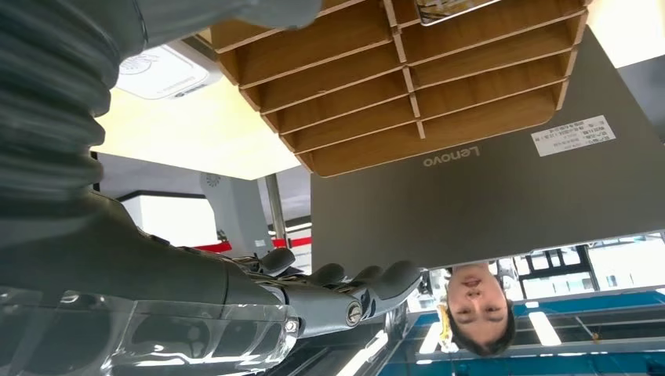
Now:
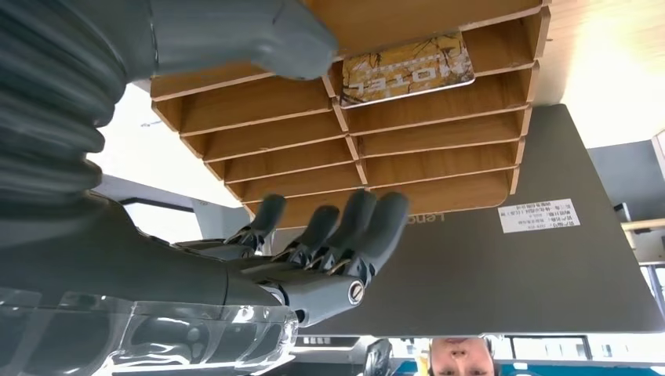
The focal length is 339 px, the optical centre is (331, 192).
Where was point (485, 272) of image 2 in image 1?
[526, 195]
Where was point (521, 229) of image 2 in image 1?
[557, 151]
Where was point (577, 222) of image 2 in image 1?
[612, 136]
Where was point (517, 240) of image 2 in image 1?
[554, 161]
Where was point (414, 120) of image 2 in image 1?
[471, 41]
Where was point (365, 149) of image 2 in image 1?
[419, 80]
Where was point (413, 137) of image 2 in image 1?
[466, 61]
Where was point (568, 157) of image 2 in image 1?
[596, 75]
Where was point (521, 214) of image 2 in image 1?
[555, 136]
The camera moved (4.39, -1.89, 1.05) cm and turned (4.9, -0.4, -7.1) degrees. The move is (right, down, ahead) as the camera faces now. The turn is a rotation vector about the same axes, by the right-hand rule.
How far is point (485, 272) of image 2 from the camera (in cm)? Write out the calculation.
Match in image 1: (526, 195)
Lens distortion: small
Without the rotation = (526, 195) rotated by (-4.9, 0.4, 7.1) degrees = (527, 249)
Shift in x = 527 - 485 = 42 px
Pixels from centre = 527 - 331 = 196 px
Depth = (focal length · move right - pixels from centre · move ahead) / shift = (339 · 4.39 - 196 · 1.05) / 42 = (1488.21 - 205.8) / 42 = 1282.41 / 42 = 30.5 cm
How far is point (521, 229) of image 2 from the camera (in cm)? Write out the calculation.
Match in image 1: (557, 151)
Lens distortion: small
Without the rotation = (557, 151) rotated by (-4.9, 0.4, 7.1) degrees = (561, 208)
Shift in x = 561 - 521 = 40 px
Pixels from centre = 561 - 331 = 230 px
Depth = (focal length · move right - pixels from centre · move ahead) / shift = (339 · 4.39 - 230 · 1.05) / 40 = (1488.21 - 241.5) / 40 = 1246.71 / 40 = 31.2 cm
